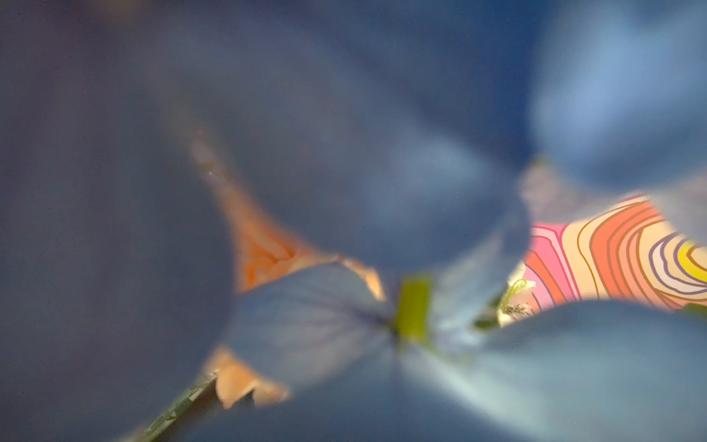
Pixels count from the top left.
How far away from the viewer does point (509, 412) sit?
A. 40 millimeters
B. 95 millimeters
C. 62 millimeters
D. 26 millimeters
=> C
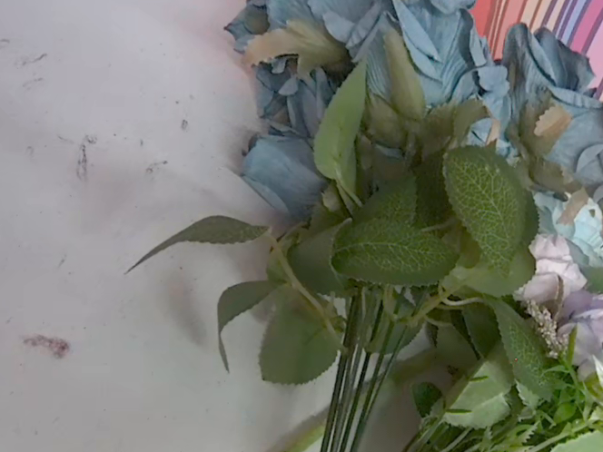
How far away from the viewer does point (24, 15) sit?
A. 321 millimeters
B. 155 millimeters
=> A
